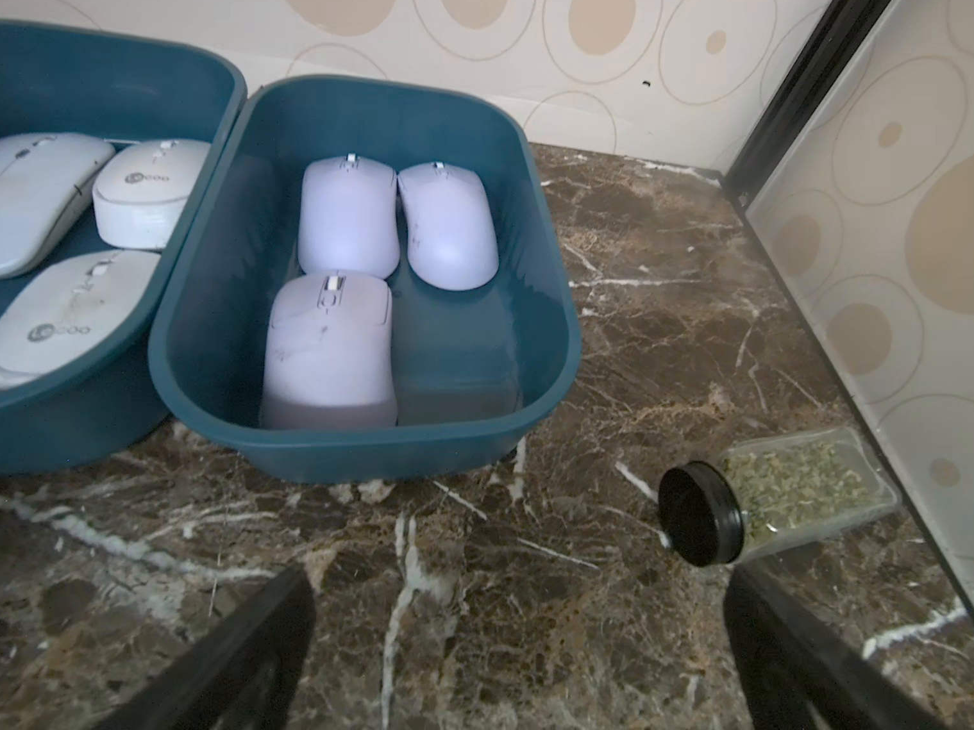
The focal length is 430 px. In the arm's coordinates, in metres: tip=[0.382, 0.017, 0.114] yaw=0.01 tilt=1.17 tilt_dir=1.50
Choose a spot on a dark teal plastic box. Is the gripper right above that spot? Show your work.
Dark teal plastic box: at (485, 347)
Going straight down, the gripper lands at: (474, 654)
Offset right in the picture ≈ -0.005 m, after correcting for the viewing angle (in raw pixels, the point is right of the landing spot)
Offset up in the picture ≈ 0.140 m
Picture right, in the arm's axes = (cos(yaw), sin(yaw)) = (cos(0.01), sin(0.01)) = (1.000, 0.010)
Picture up, in the arm's axes = (-sin(yaw), cos(yaw)) = (-0.010, 1.000)
Move = offset right × picture right + offset up × picture up = -0.005 × (1.000, 0.010) + 0.140 × (-0.010, 1.000) = (-0.006, 0.140) m
New position = tip + move = (0.382, 0.017) + (-0.006, 0.140) = (0.376, 0.157) m
Length of the move = √((-0.006)² + 0.140²) = 0.140 m
Lined up (within 0.02 m)? 0.140 ≥ 0.02, so no
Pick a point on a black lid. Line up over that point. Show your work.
Black lid: at (698, 507)
Going straight down, the gripper lands at: (474, 654)
Offset right in the picture ≈ 0.093 m
Offset up in the picture ≈ 0.050 m
Picture right, in the arm's axes = (cos(yaw), sin(yaw)) = (cos(0.01), sin(0.01)) = (1.000, 0.010)
Picture up, in the arm's axes = (-sin(yaw), cos(yaw)) = (-0.010, 1.000)
Move = offset right × picture right + offset up × picture up = 0.093 × (1.000, 0.010) + 0.050 × (-0.010, 1.000) = (0.092, 0.051) m
New position = tip + move = (0.382, 0.017) + (0.092, 0.051) = (0.474, 0.068) m
Length of the move = √(0.092² + 0.051²) = 0.105 m
Lined up before the move (within 0.02 m)? 0.105 ≥ 0.02, so no
